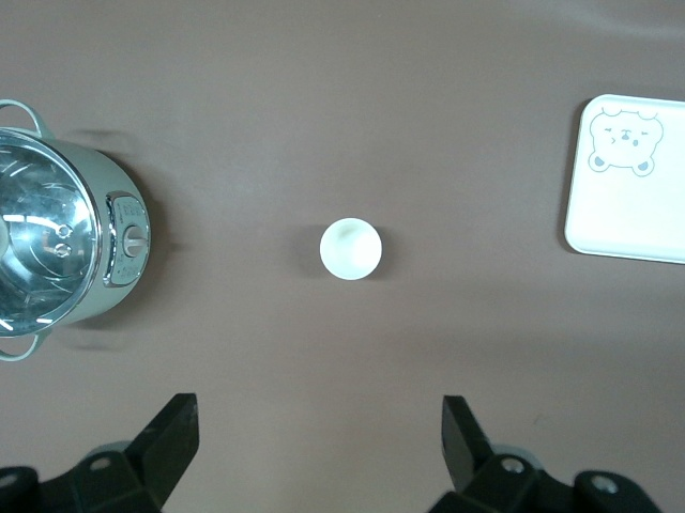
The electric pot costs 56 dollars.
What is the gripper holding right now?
The gripper is not holding anything.
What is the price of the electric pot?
56 dollars
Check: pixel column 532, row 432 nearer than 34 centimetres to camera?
no
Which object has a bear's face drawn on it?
The white rectangular tray-like item
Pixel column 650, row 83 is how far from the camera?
About 57.3 centimetres.
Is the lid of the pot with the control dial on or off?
On
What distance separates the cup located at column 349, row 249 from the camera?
I'd estimate 53.6 centimetres.
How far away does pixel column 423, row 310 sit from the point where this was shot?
Approximately 60.8 centimetres.
